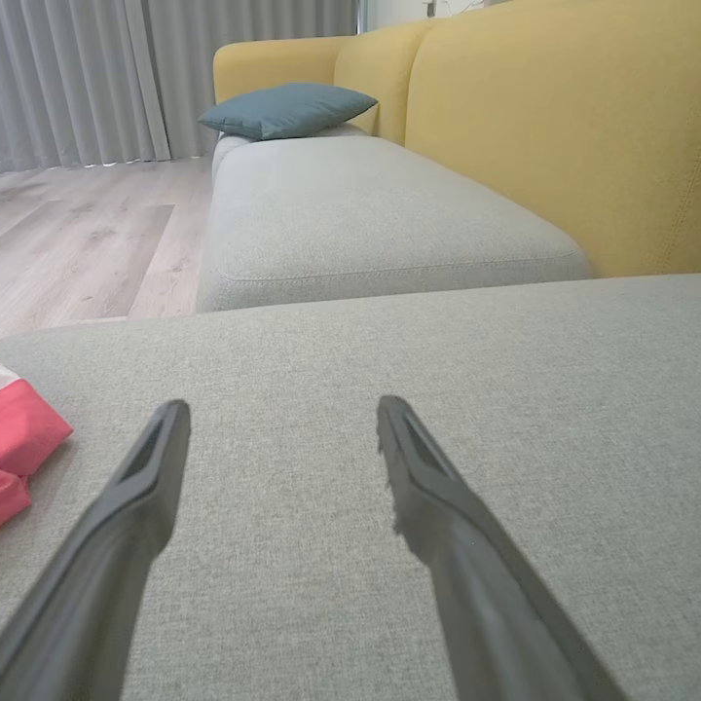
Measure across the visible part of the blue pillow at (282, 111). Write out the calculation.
Physical span ≈ 65.1 cm
Edges: (198, 118), (376, 104)
Span in the image = sqrt((376 - 198)^2 + (118 - 104)^2) = 179 px
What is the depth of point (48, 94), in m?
3.18
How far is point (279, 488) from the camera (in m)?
0.26
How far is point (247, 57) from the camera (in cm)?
247.7
